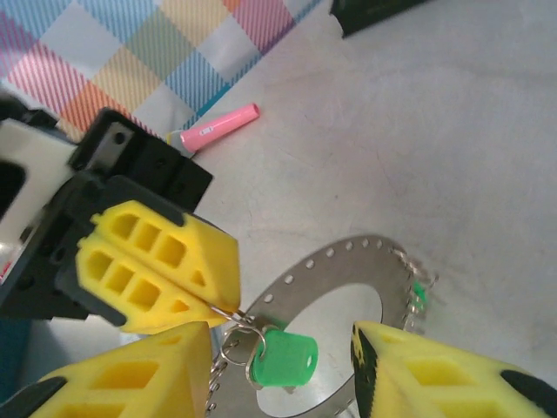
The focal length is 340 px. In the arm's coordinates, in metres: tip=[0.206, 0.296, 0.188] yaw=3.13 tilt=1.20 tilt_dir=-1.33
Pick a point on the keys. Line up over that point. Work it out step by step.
Keys: pixel (282, 359)
Where the gripper would land: (435, 414)
Offset right in the image: about -0.030 m
Offset up in the image: about 0.010 m
Image right, in the arm's axes = (cos(yaw), sin(yaw)) = (cos(3.13), sin(3.13)) = (-1.000, 0.012)
Image up, in the arm's axes = (-sin(yaw), cos(yaw)) = (-0.012, -1.000)
Move = offset right * image right + offset up * image up = -0.030 * (-1.000, 0.012) + 0.010 * (-0.012, -1.000) = (0.030, -0.010) m
Goal = tip + move = (0.206, 0.296) + (0.030, -0.010) = (0.236, 0.286) m
Length of the move = sqrt(0.030^2 + (-0.010)^2) = 0.032 m
Lined up before moving (within 0.02 m)? 0.032 >= 0.02, so no
